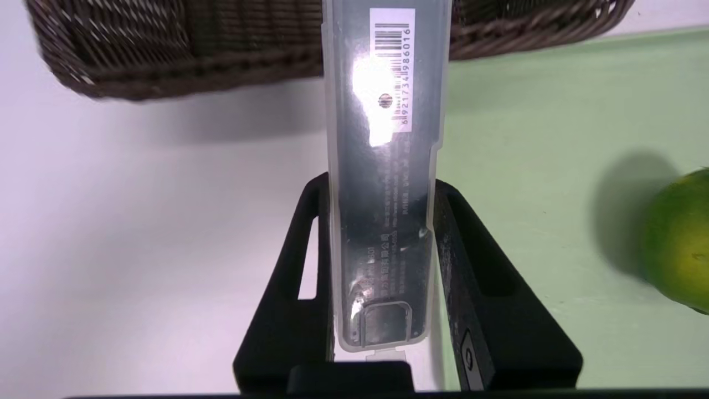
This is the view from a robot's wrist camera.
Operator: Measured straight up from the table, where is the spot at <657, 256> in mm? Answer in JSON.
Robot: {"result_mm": 42}
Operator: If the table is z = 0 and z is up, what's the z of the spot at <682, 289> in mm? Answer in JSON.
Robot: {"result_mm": 48}
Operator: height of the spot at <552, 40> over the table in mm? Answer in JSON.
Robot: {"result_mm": 95}
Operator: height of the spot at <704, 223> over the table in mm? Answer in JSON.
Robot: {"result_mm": 57}
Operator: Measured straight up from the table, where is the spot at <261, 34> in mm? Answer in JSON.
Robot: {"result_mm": 17}
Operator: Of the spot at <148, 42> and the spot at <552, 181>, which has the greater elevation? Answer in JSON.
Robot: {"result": "spot at <148, 42>"}
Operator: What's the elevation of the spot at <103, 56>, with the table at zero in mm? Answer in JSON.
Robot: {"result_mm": 86}
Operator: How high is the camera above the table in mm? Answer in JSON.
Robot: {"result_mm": 268}
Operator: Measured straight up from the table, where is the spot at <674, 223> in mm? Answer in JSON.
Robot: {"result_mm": 49}
